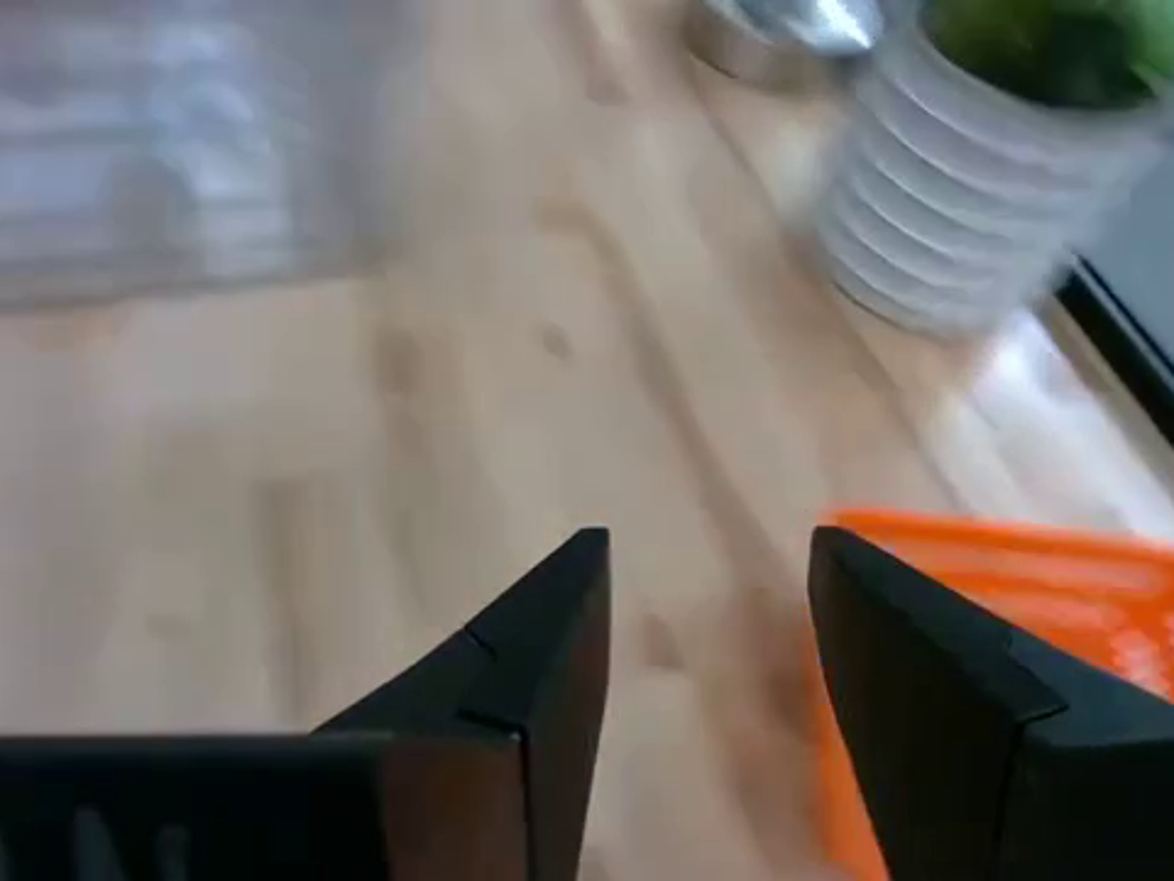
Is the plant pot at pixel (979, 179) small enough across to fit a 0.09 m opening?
no
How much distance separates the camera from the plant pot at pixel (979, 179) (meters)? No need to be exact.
That's 0.32 m.
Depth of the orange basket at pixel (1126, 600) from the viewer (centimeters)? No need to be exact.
28 cm, roughly.
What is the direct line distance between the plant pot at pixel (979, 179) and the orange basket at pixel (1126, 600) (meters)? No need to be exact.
Somewhere around 0.17 m.
